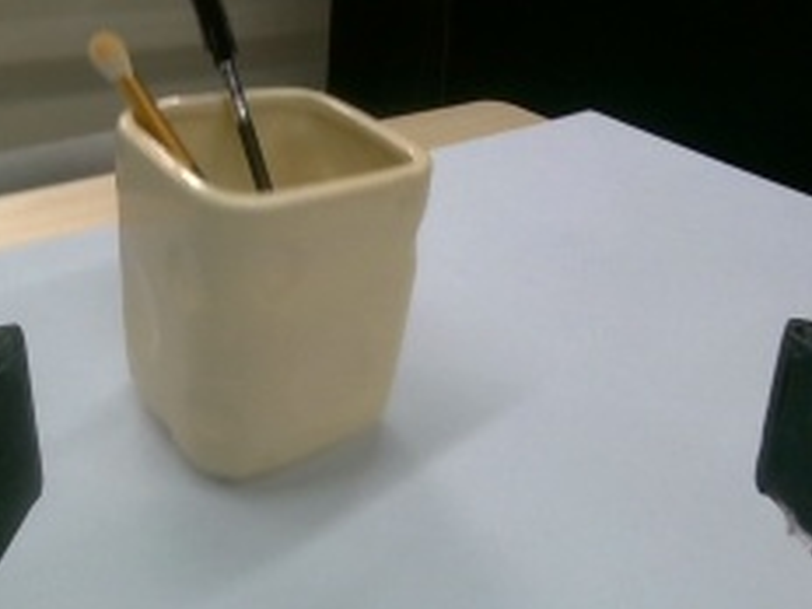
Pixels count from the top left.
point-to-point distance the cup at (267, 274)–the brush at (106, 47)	0.088 m
